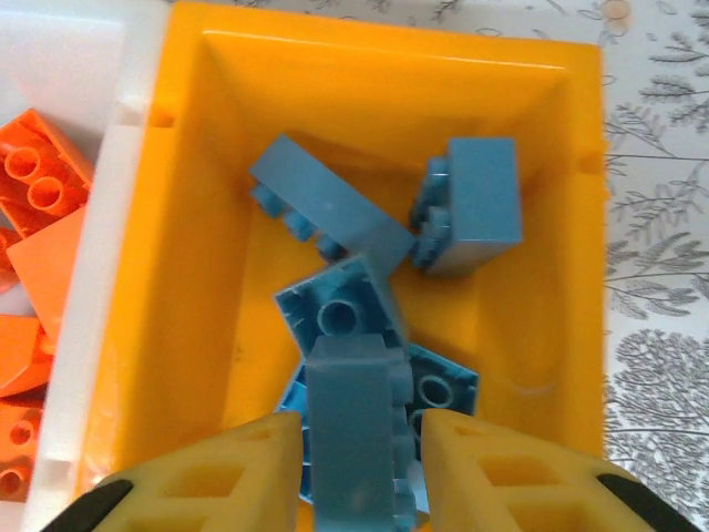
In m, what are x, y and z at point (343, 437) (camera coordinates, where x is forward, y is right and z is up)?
(0.088, -0.003, -0.035)

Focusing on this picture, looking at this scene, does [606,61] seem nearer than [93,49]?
No

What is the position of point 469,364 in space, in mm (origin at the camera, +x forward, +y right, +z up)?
(173, 45, -39)

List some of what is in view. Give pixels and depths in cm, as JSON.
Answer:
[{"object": "white bin", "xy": [109, 233], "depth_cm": 10.6}, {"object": "blue brick", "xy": [351, 411], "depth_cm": 8.8}, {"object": "yellow bin", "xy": [201, 145], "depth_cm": 12.3}]

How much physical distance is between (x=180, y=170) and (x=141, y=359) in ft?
0.160

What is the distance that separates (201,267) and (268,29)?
2.77 inches

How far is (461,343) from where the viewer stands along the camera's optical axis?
0.577 feet

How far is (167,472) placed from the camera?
0.066 m

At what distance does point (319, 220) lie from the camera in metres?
0.150

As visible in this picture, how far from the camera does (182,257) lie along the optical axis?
0.390 feet

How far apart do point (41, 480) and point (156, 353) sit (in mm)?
36

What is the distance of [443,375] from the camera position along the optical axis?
15.6cm

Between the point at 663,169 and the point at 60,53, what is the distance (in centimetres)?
23.8

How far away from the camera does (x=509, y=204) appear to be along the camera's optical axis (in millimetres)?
121

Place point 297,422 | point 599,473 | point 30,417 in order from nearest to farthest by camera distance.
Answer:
point 599,473 < point 297,422 < point 30,417

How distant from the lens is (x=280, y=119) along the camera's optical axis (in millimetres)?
146

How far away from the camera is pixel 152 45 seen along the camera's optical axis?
0.115m
